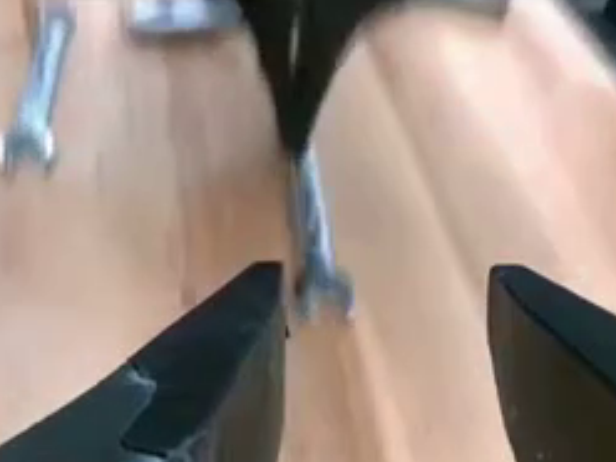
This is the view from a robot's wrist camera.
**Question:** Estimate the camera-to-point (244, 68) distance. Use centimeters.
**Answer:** It's 36.9 centimetres away.

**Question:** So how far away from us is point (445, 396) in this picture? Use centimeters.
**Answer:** I'd say 26.1 centimetres.

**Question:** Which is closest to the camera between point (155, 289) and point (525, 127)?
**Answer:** That would be point (155, 289).

